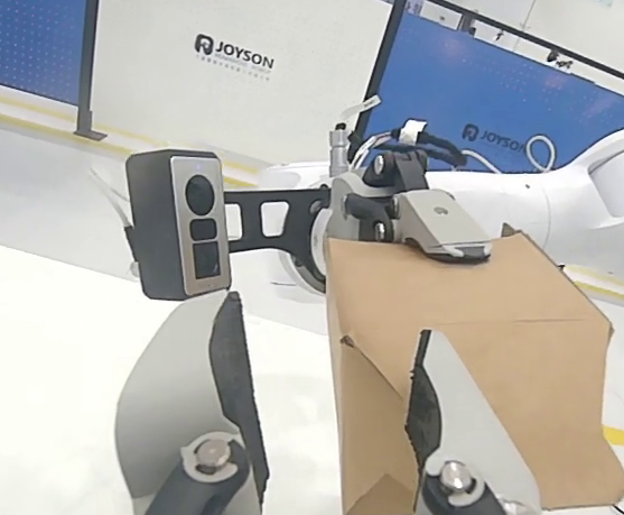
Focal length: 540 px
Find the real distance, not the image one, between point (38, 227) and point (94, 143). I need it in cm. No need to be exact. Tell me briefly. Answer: Approximately 110 cm.
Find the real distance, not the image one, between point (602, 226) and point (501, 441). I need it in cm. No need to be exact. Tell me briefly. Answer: Approximately 38 cm.
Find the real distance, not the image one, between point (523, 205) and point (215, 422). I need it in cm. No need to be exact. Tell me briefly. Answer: Approximately 36 cm.
